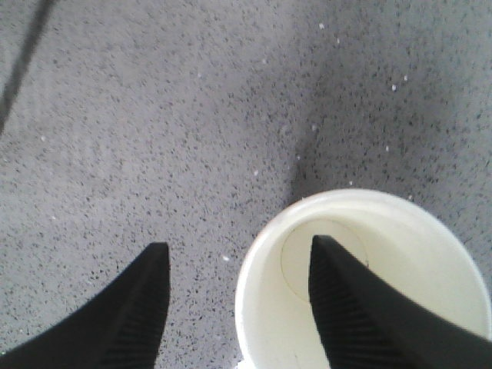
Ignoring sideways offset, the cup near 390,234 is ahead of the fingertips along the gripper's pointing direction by 5.8 cm.
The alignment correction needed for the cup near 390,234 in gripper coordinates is 7.3 cm right and 2.6 cm down.
